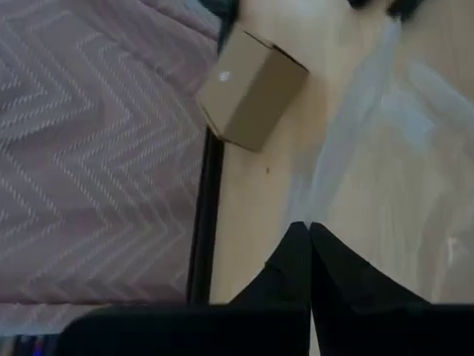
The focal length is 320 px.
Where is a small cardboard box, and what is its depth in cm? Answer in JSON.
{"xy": [251, 88], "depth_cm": 31.0}
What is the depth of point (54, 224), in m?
0.784
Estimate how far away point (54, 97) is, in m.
0.872
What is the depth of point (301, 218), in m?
0.280
